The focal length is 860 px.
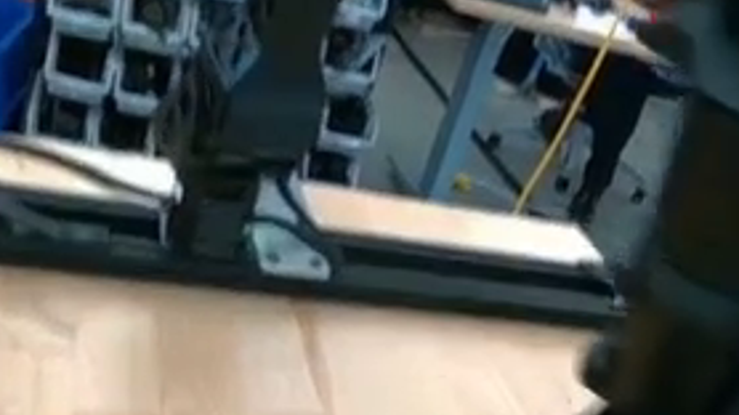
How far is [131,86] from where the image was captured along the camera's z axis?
2.161m

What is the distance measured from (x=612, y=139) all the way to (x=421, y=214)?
256.6 centimetres

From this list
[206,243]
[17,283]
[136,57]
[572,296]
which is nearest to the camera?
[17,283]

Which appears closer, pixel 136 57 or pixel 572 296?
pixel 572 296

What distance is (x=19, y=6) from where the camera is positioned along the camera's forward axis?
7.257 feet

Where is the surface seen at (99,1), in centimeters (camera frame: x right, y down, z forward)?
(-63.8, -48.0, 208.8)

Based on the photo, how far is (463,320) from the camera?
632 millimetres

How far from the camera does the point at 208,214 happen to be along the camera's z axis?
0.555 metres

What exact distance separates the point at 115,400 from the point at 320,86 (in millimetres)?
214

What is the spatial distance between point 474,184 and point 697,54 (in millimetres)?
2853

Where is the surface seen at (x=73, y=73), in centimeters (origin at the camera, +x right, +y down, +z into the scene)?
(-72.0, -32.0, 212.4)

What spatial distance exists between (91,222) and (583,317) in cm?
37.3

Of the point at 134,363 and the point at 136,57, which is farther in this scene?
the point at 136,57

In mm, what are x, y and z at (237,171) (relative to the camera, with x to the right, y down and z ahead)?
(-83, -21, 546)

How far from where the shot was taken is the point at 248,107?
0.507 metres

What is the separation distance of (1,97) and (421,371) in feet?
5.688

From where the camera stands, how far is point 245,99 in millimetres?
502

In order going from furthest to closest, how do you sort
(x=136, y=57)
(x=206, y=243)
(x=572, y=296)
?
1. (x=136, y=57)
2. (x=572, y=296)
3. (x=206, y=243)

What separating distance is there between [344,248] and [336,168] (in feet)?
5.694

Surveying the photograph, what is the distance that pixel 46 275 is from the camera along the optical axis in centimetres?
53.1

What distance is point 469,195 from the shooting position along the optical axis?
295.8 centimetres

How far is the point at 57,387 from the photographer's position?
44.7 centimetres

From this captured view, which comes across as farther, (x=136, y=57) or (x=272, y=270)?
(x=136, y=57)
